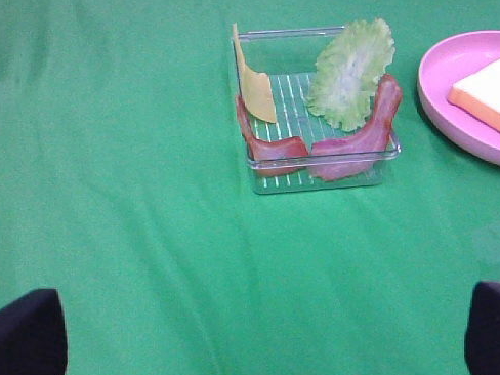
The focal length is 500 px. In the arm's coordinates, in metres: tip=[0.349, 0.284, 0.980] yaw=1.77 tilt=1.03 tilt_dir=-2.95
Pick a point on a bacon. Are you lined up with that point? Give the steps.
Bacon: pixel (371, 138)
Spot straight below the gripper: below the image
Gap right in the image ≈ 0.109 m
Gap up in the image ≈ 0.284 m
Image right, in the arm's axes = (cos(yaw), sin(yaw)) = (cos(1.77), sin(1.77)) = (-0.198, 0.980)
Image up, in the arm's axes = (-sin(yaw), cos(yaw)) = (-0.980, -0.198)
Move = gap right · image right + gap up · image up = 0.109 · (-0.198, 0.980) + 0.284 · (-0.980, -0.198) = (-0.300, 0.051) m
Target = tip + move = (0.349, 0.284) + (-0.300, 0.051) = (0.049, 0.335) m
Distance to move = √((-0.300)² + 0.051²) = 0.304 m
Lined up (within 0.02 m)? 0.304 ≥ 0.02, so no
